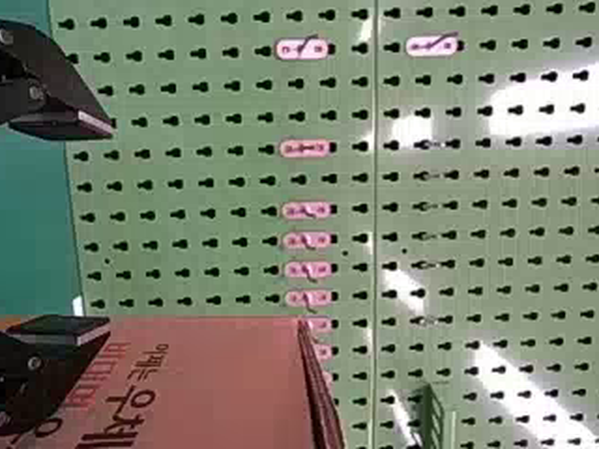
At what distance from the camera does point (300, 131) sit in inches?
24.89

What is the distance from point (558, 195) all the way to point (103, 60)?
0.756 meters

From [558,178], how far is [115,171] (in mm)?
710

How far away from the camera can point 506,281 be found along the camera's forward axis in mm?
695

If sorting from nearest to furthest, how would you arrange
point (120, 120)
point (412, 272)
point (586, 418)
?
1. point (120, 120)
2. point (412, 272)
3. point (586, 418)

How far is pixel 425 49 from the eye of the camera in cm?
62.0

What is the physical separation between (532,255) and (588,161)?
0.171 m

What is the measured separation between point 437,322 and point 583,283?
25.3 centimetres

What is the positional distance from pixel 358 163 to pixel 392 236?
0.457 feet

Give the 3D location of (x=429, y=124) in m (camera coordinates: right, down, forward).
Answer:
(0.202, -0.156, 0.640)

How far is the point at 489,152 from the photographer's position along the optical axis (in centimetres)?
65.2

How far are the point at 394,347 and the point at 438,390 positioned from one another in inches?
3.92

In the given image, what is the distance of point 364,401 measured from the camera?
73.6 cm

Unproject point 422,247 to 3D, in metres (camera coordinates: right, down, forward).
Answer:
(0.202, 0.039, 0.677)

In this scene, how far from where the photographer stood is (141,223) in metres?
0.644

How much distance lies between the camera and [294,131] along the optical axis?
0.632 meters

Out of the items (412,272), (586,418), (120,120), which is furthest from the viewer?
(586,418)

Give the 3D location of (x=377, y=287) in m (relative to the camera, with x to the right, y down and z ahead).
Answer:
(0.130, 0.106, 0.687)

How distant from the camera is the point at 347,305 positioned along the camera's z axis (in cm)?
69.2

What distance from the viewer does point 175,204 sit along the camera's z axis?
0.642 metres

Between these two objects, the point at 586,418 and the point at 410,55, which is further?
the point at 586,418

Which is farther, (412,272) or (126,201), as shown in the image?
(412,272)

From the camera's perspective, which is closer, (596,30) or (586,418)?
(596,30)
